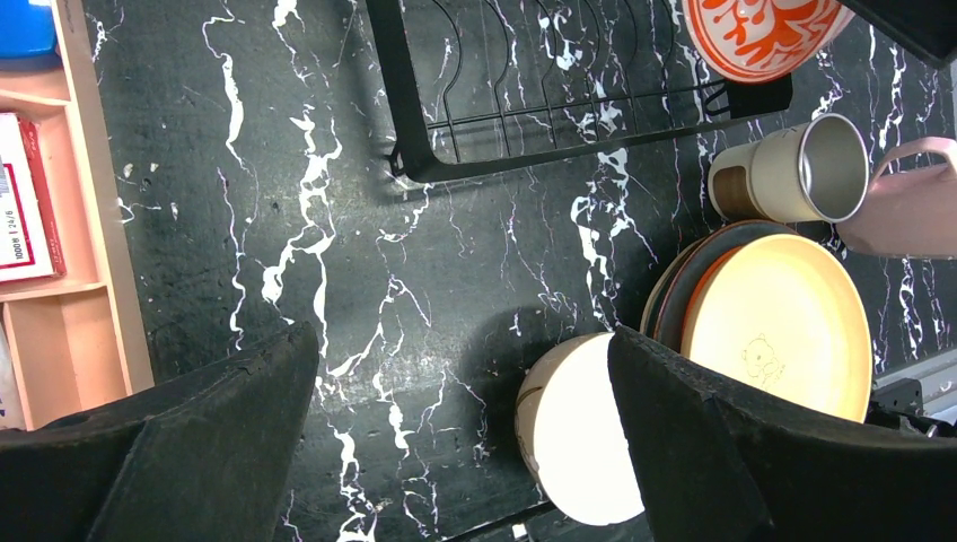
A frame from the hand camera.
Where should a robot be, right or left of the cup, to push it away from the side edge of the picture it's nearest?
right
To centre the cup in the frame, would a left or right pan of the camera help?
right
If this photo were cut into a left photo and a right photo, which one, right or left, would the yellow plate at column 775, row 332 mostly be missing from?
left
